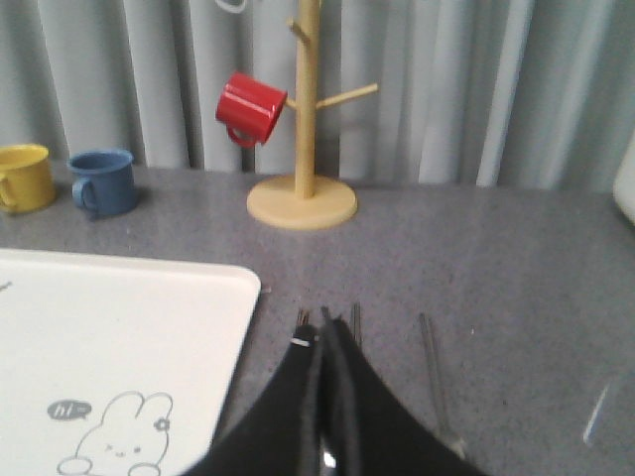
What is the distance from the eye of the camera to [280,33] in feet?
2.173

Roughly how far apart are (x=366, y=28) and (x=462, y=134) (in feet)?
0.676

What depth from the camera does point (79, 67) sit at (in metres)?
0.716

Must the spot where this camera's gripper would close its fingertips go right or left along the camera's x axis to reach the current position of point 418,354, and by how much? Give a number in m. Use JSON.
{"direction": "right", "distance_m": 0.087}

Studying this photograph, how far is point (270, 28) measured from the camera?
0.664 metres

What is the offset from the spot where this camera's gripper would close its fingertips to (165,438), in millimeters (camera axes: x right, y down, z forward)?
(-108, 117, 229)

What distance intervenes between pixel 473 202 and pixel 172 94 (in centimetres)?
46.2

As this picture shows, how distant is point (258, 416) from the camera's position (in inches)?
2.96

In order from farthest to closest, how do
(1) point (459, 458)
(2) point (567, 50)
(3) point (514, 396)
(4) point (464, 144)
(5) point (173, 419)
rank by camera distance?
(4) point (464, 144) → (2) point (567, 50) → (3) point (514, 396) → (5) point (173, 419) → (1) point (459, 458)

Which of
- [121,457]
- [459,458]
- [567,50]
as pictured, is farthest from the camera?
[567,50]

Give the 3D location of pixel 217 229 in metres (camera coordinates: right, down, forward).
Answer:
(-0.118, 0.004, 0.598)

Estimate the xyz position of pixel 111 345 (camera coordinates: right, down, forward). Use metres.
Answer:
(-0.174, 0.102, 0.421)

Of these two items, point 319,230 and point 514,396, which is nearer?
point 514,396

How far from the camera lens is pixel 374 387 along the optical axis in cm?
8.3

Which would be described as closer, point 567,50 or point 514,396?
point 514,396

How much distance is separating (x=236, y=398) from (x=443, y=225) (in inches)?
14.04

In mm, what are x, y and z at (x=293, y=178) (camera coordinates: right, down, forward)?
(-31, -71, 713)

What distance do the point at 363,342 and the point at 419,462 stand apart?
1.252 feet

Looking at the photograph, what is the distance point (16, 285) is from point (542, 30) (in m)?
0.686

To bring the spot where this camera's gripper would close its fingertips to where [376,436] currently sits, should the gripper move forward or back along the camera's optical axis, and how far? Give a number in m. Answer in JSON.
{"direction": "back", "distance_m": 0.048}

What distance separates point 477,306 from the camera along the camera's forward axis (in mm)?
484

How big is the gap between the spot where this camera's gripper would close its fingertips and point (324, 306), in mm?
363

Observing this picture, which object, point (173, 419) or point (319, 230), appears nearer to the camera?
point (173, 419)

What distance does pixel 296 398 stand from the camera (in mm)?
80

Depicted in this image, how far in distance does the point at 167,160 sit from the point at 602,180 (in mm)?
655

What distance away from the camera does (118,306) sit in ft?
1.527

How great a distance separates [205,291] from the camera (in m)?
0.490
